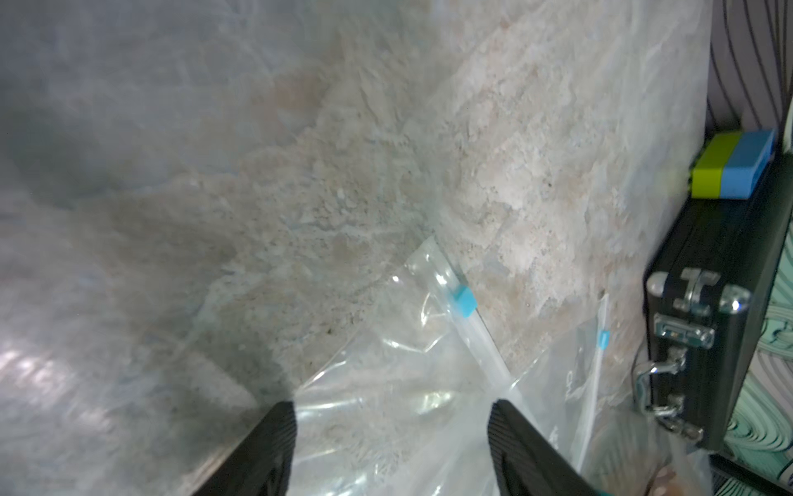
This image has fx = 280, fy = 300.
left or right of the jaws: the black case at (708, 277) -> That's right.
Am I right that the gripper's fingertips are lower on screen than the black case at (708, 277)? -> Yes.
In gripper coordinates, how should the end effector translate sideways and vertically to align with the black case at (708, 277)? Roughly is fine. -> Move 27 cm right and 4 cm down.
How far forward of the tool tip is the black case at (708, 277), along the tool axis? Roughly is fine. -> About 14 cm, forward only.
